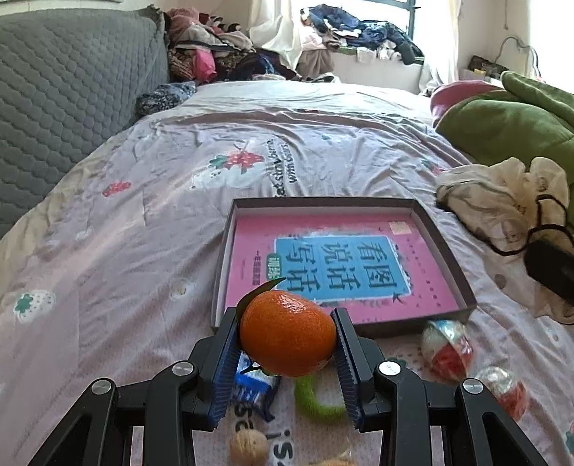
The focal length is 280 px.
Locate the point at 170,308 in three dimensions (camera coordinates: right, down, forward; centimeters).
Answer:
(-13.4, 8.6, 29.5)

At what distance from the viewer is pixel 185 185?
50.7 cm

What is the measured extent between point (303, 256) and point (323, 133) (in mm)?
462

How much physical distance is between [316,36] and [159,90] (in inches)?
70.70

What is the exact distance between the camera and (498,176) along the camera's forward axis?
10.4 cm

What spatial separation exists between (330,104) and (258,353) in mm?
1118

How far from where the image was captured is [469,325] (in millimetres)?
279

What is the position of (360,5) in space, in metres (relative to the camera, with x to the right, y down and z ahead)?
(0.838, -2.668, 2.398)

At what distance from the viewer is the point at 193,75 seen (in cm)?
145.2

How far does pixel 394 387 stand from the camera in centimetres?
6.8

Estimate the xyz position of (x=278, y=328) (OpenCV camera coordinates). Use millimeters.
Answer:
(-3, 33, 94)

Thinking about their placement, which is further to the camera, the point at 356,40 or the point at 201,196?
the point at 356,40

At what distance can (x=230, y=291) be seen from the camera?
0.327 meters

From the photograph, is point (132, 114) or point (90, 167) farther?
point (132, 114)

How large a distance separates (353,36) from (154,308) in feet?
9.729

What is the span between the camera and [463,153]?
2.244 ft

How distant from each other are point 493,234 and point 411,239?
32.5cm

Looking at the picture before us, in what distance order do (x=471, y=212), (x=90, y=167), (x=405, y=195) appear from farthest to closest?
(x=90, y=167)
(x=405, y=195)
(x=471, y=212)

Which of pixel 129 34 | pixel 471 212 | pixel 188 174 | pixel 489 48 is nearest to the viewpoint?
pixel 471 212

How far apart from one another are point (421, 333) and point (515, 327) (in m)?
0.142

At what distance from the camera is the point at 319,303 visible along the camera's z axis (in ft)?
1.031

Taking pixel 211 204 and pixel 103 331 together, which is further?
pixel 211 204

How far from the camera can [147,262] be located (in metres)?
0.354
